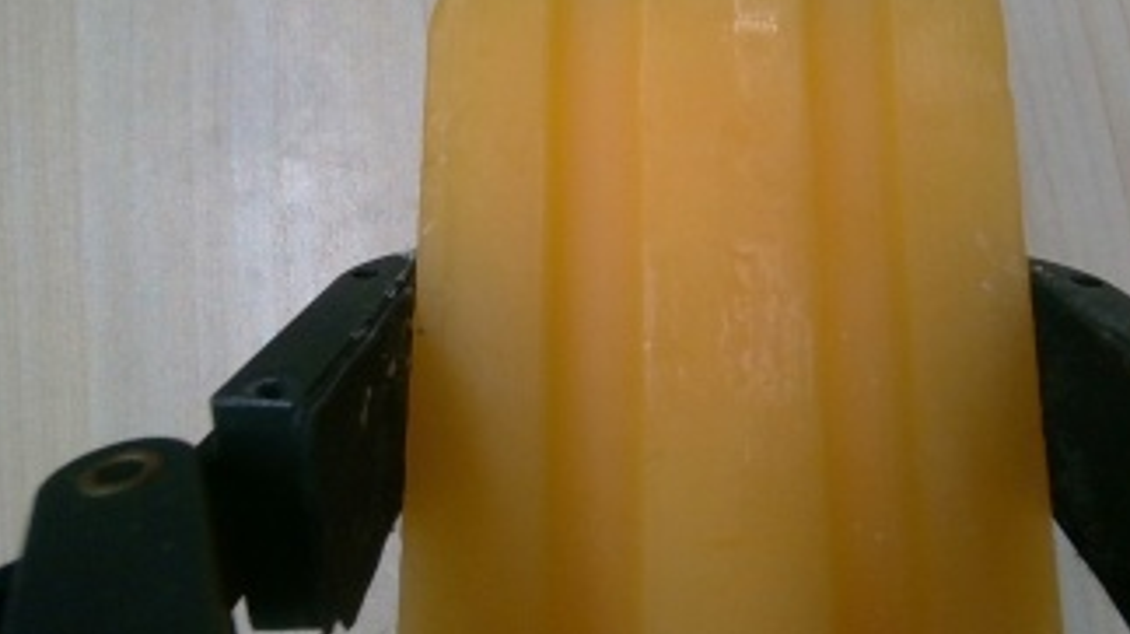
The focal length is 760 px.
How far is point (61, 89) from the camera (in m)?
0.178
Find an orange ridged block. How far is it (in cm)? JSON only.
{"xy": [725, 471], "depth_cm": 7.6}
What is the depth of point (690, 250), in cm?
8.0
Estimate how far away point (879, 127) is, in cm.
8.5
